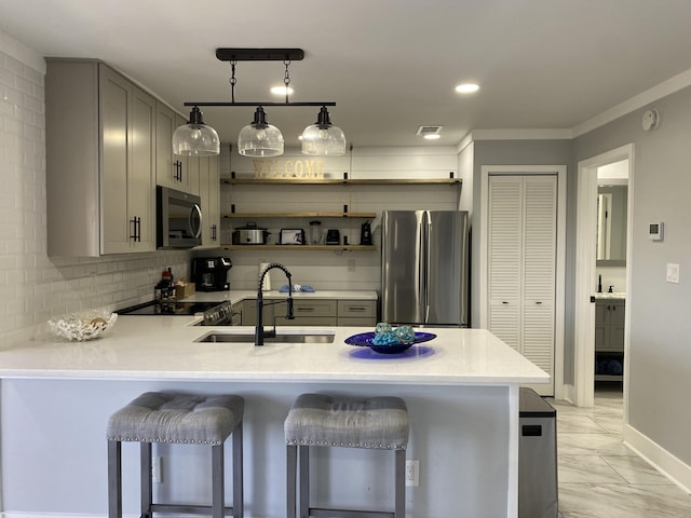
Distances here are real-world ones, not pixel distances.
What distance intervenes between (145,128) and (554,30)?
8.31ft

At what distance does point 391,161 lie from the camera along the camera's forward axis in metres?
5.38

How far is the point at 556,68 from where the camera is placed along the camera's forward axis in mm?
2922

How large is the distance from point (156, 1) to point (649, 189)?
10.3ft

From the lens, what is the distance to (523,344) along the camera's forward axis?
15.4ft

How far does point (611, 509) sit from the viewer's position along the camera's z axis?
2.79m

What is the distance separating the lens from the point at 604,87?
3.29 meters

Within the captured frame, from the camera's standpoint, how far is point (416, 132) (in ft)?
15.1

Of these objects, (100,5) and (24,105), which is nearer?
(100,5)

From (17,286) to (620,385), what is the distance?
5310mm

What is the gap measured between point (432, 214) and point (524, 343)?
1.47 metres

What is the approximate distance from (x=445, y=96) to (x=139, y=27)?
200cm

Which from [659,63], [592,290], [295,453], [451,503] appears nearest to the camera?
[295,453]

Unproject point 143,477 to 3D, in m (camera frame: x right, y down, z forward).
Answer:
(-0.93, 1.00, 2.32)

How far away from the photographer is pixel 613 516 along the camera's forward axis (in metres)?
2.71

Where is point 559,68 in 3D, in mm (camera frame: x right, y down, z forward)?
(1239, -1102, 2922)

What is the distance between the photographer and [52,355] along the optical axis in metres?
2.37

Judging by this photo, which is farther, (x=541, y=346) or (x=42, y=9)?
(x=541, y=346)

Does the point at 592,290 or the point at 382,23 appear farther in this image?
the point at 592,290

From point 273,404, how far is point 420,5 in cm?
192

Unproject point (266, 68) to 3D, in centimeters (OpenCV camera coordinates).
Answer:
(-46, -110, 293)

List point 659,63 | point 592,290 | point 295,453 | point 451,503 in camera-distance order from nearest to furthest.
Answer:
point 295,453 → point 451,503 → point 659,63 → point 592,290

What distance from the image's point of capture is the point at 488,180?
4629 millimetres
